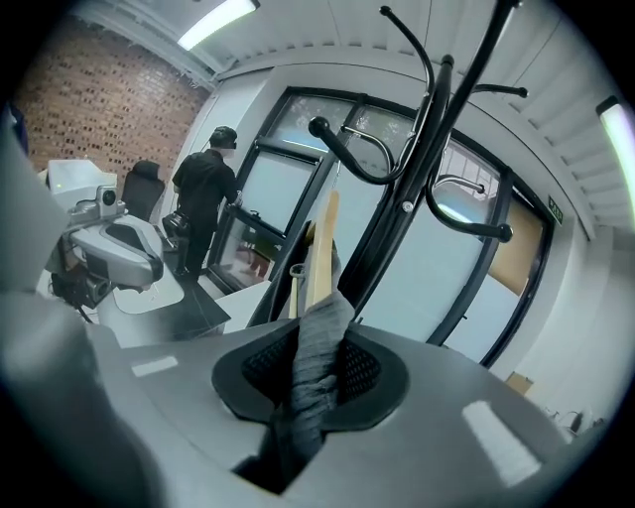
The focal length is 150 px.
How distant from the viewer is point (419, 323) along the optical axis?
1119 mm

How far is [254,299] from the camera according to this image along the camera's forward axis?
1041 millimetres

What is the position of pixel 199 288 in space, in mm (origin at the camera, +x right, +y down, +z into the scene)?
(-577, 189, 615)

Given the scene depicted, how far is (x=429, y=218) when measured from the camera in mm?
1071

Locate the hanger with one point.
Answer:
[319, 259]

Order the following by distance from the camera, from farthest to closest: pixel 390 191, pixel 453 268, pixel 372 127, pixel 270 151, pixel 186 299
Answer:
1. pixel 270 151
2. pixel 372 127
3. pixel 453 268
4. pixel 186 299
5. pixel 390 191

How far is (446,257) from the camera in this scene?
1.033 metres

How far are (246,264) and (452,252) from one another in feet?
6.907

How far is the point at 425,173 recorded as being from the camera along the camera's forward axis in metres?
0.143

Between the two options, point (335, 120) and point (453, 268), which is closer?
point (453, 268)

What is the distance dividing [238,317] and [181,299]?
383 mm

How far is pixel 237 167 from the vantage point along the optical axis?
1.466m

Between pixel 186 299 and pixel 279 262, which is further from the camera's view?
pixel 279 262

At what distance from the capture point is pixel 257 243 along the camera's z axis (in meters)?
1.583

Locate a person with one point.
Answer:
[203,208]

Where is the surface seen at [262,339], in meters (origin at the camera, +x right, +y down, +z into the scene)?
(-0.029, 0.048, 0.070)

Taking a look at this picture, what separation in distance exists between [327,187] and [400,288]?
1.122 m

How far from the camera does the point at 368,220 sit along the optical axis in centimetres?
123.6

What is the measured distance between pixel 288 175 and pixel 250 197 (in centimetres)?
51.5
